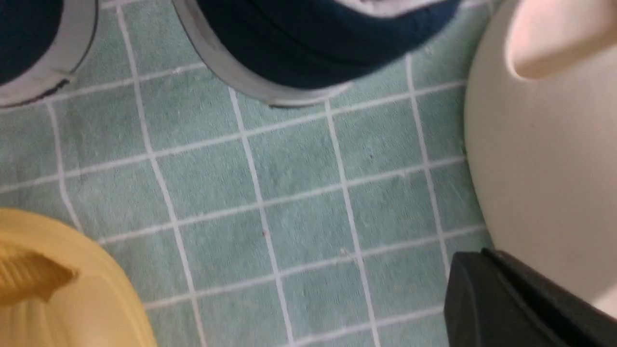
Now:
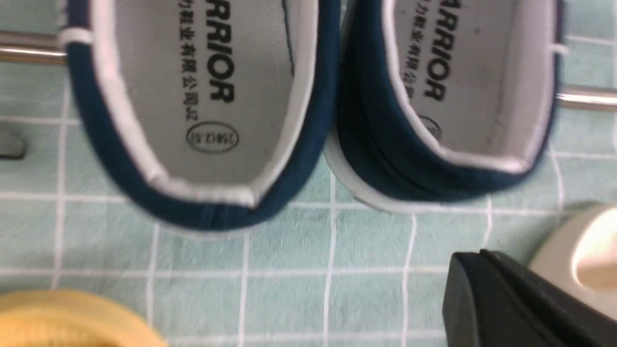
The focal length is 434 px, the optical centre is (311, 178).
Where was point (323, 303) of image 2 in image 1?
[245, 168]
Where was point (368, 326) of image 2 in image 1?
[298, 180]
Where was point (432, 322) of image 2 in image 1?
[368, 162]
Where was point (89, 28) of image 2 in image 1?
out of view
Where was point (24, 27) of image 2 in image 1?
out of view
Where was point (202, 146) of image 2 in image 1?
out of view
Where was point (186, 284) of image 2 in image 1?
[98, 178]
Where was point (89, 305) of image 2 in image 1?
out of view
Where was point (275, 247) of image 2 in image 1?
[176, 121]
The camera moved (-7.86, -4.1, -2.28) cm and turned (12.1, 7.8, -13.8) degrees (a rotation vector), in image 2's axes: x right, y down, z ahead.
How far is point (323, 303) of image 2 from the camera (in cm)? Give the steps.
In image 1: (245, 168)
Lens distortion: small
Corrected for the turn = (245, 168) rotated by (-12.1, -7.8, 13.8) degrees = (175, 237)
Shift in x = 175 - 323 = -148 px
Pixels from centre = 175 - 311 = -136 px
Depth = (focal length * move right - pixels from centre * move ahead) / shift = (434 * (-7.86) - (-136) * (-2.28)) / (-148) = (-3411.24 - 310.08) / (-148) = -3721.32 / (-148) = 25.1 cm
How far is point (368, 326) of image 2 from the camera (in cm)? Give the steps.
In image 1: (298, 180)
Lens distortion: small
Corrected for the turn = (298, 180) rotated by (-12.1, -7.8, 13.8) degrees = (226, 262)
Shift in x = 226 - 368 = -142 px
Pixels from centre = 226 - 311 = -85 px
Depth = (focal length * move right - pixels from centre * move ahead) / shift = (434 * (-7.86) - (-85) * (-2.28)) / (-142) = (-3411.24 - 193.8) / (-142) = -3605.04 / (-142) = 25.4 cm
